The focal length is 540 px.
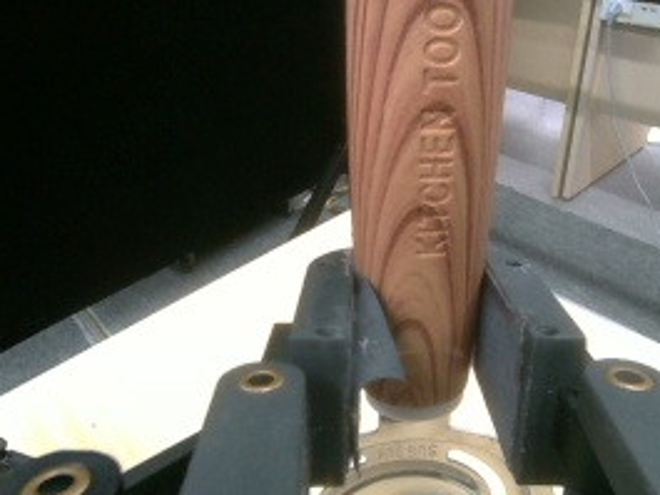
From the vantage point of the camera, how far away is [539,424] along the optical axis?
76 millimetres

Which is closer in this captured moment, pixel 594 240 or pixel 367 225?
pixel 367 225

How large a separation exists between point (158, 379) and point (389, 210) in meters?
0.456

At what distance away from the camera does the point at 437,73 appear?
7.6cm

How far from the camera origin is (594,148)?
171.1 cm

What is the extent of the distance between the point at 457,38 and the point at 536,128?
229.1 centimetres

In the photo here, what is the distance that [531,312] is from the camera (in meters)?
0.078

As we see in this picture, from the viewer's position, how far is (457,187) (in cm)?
8.2

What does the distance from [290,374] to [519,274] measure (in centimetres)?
4.3

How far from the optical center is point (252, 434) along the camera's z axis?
0.060 m

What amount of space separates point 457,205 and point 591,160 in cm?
187.6

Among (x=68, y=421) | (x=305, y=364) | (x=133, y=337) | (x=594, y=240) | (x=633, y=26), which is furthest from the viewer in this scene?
(x=594, y=240)

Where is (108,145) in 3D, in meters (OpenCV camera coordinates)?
(-0.427, -0.198, 1.081)

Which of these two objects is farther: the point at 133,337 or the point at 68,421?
the point at 133,337

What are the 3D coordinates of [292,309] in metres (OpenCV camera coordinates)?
(-0.036, 0.062, 0.544)

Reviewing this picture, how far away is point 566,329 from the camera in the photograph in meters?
0.073

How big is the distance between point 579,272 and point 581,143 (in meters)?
0.445

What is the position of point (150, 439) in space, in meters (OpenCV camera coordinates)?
(-0.144, 0.155, 0.443)

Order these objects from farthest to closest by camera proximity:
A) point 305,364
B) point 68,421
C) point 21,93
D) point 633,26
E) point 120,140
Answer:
point 633,26, point 120,140, point 21,93, point 68,421, point 305,364

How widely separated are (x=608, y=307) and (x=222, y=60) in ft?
3.653

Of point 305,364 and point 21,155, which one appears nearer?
point 305,364

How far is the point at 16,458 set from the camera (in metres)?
0.352

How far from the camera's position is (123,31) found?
101.1 cm
